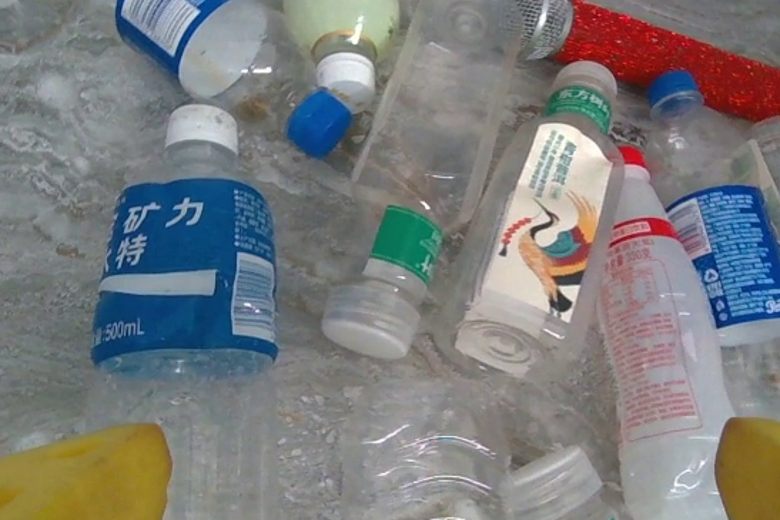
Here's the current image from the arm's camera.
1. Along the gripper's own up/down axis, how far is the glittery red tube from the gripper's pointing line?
up 28 millimeters
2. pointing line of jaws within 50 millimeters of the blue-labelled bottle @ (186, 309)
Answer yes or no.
no
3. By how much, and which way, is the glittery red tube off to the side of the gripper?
right 132 millimeters
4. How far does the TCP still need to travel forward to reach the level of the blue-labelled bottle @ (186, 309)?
around 95 millimeters
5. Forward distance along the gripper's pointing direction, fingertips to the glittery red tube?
around 318 millimeters
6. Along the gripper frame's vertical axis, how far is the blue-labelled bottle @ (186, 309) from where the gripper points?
down 33 millimeters
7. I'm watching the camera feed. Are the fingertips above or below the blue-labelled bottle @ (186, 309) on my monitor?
below
